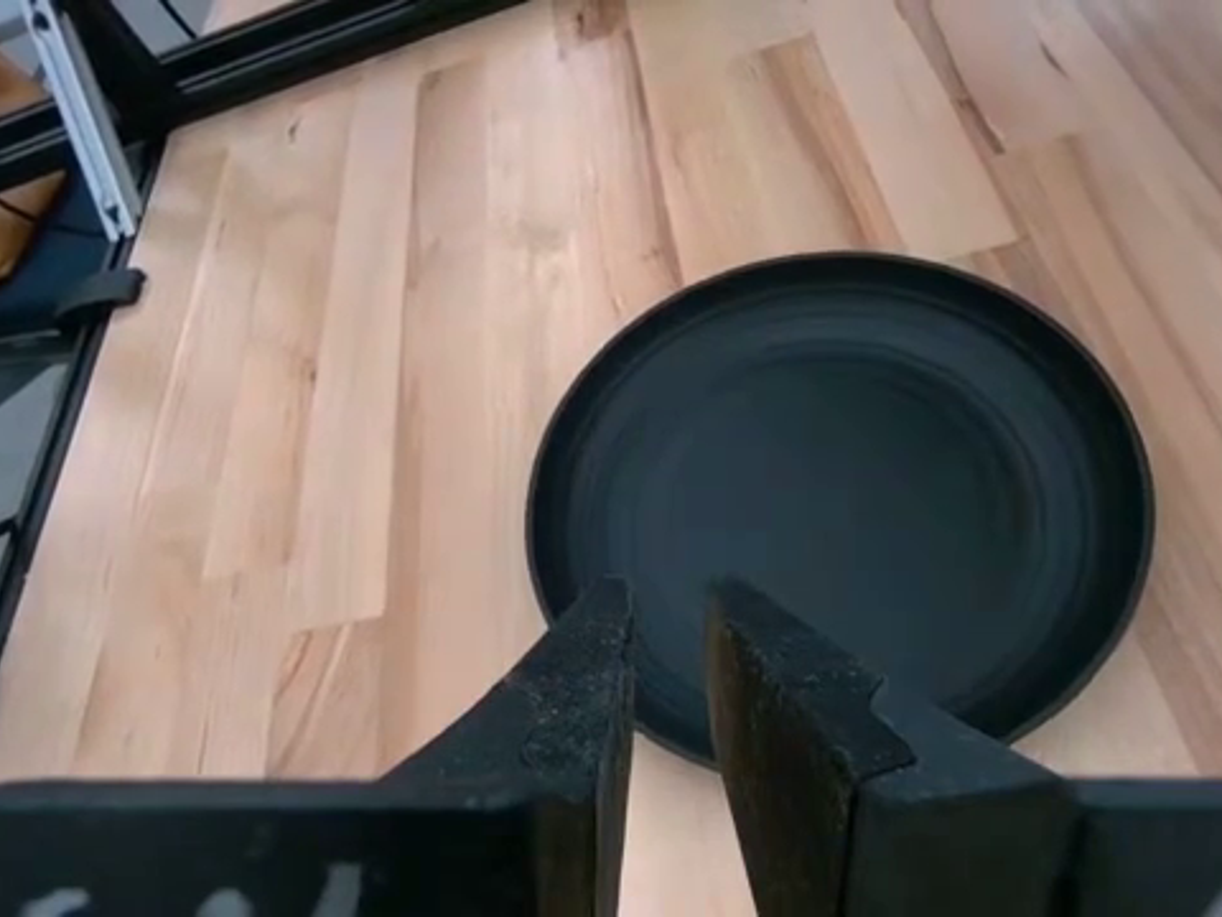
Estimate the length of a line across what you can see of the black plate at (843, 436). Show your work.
Physical span ~ 19.3 cm
Opposite edges: (529, 525), (1148, 478)
Apparent span = sqrt((1148 - 529)**2 + (525 - 478)**2) = 621 px
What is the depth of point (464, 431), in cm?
36.0
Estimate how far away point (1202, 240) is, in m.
0.305
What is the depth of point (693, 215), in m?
0.389
